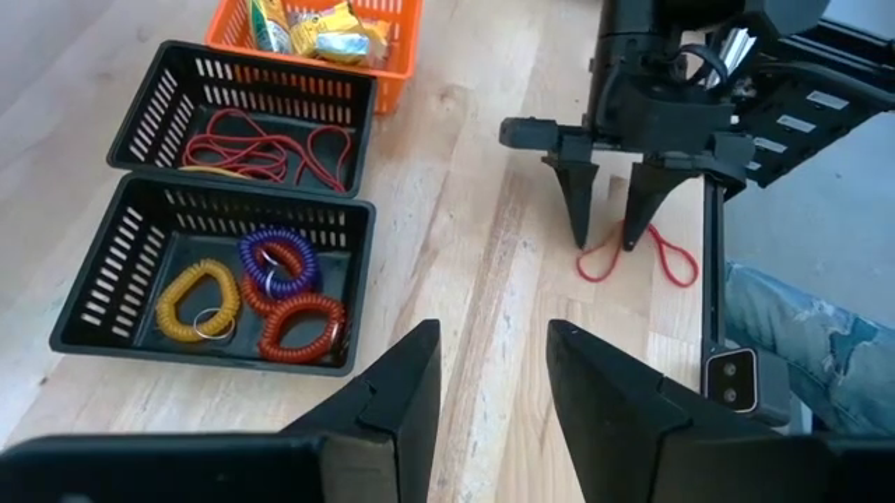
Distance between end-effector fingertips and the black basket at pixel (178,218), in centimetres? 28.0
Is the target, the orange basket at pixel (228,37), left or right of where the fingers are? left
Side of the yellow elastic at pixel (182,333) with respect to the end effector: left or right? left
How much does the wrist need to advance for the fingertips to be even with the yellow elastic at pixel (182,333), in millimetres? 151
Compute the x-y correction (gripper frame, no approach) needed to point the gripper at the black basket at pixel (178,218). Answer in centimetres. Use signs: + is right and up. (-19.6, -2.5)
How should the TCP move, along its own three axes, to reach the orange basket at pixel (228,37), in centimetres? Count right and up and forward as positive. (-18.3, 9.6, 28.5)
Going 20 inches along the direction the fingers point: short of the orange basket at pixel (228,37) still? no
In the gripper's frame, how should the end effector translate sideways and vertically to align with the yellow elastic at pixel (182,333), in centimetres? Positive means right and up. (-17.9, -8.6)
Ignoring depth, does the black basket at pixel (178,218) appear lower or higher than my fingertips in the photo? higher
